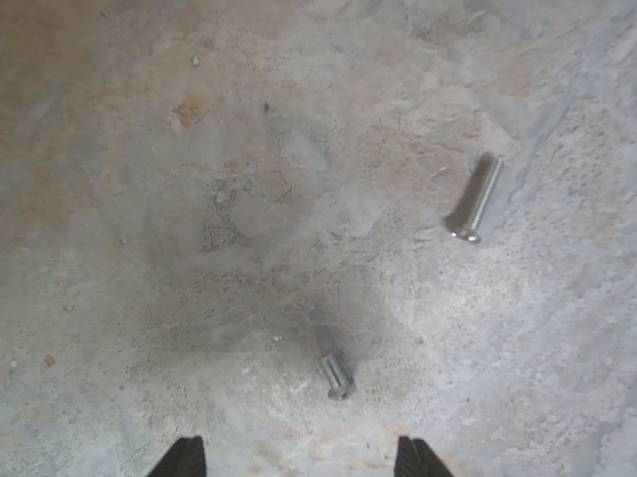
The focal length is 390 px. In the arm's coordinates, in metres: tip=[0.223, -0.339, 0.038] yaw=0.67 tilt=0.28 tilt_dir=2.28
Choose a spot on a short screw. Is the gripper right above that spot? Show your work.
Short screw: pixel (336, 377)
Spot straight below the gripper: (304, 392)
Error right in the picture ≈ 0.009 m
Error up in the picture ≈ 0.005 m
Picture right, in the arm's axes = (cos(yaw), sin(yaw)) = (cos(0.67), sin(0.67)) = (0.784, 0.621)
Picture up, in the arm's axes = (-sin(yaw), cos(yaw)) = (-0.621, 0.784)
Move = error right × picture right + error up × picture up = 0.009 × (0.784, 0.621) + 0.005 × (-0.621, 0.784) = (0.004, 0.010) m
New position = tip + move = (0.223, -0.339) + (0.004, 0.010) = (0.227, -0.329) m
Length of the move = √(0.004² + 0.010²) = 0.011 m
Lined up (within 0.02 m)? 0.011 < 0.02, so yes
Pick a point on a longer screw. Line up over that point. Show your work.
Longer screw: pixel (475, 197)
Spot straight below the gripper: (304, 392)
Error right in the picture ≈ 0.046 m
Error up in the picture ≈ 0.055 m
Picture right, in the arm's axes = (cos(yaw), sin(yaw)) = (cos(0.67), sin(0.67)) = (0.784, 0.621)
Picture up, in the arm's axes = (-sin(yaw), cos(yaw)) = (-0.621, 0.784)
Move = error right × picture right + error up × picture up = 0.046 × (0.784, 0.621) + 0.055 × (-0.621, 0.784) = (0.002, 0.072) m
New position = tip + move = (0.223, -0.339) + (0.002, 0.072) = (0.225, -0.267) m
Length of the move = √(0.002² + 0.072²) = 0.072 m
Already lined up (within 0.02 m)? 0.072 ≥ 0.02, so no
